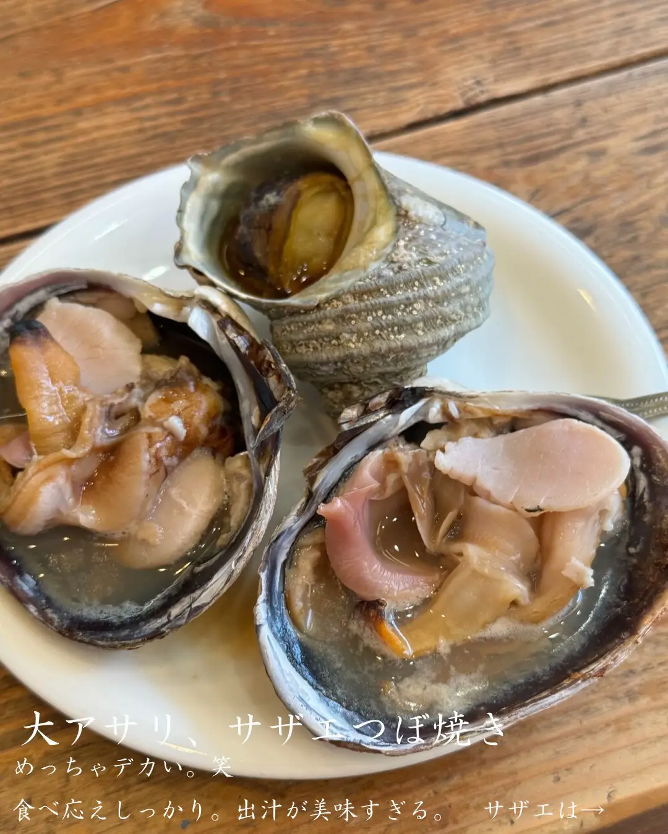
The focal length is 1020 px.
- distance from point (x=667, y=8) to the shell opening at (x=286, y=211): 0.136 m
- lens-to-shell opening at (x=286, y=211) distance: 0.234 m
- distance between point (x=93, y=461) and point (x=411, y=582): 0.070 m
